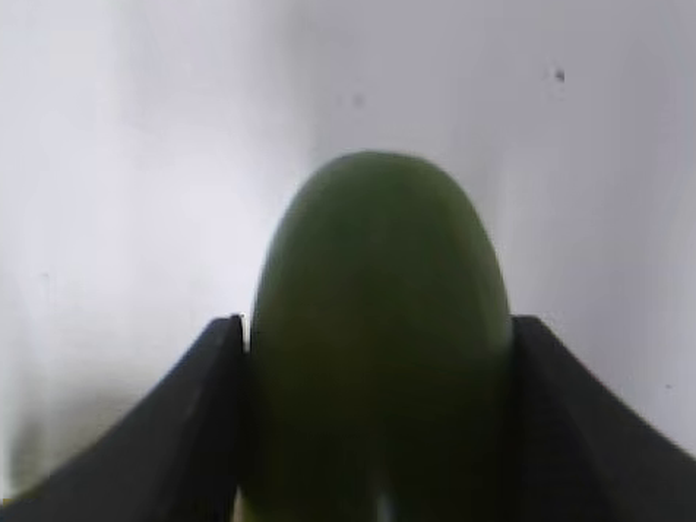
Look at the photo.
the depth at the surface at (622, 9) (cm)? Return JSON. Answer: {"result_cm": 15.0}
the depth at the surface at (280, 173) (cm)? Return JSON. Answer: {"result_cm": 17.1}
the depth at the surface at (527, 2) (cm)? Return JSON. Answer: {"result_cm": 15.1}
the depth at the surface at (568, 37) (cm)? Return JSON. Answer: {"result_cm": 15.3}
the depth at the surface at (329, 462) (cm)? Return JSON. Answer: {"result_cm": 10.2}
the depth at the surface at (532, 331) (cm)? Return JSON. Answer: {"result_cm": 11.0}
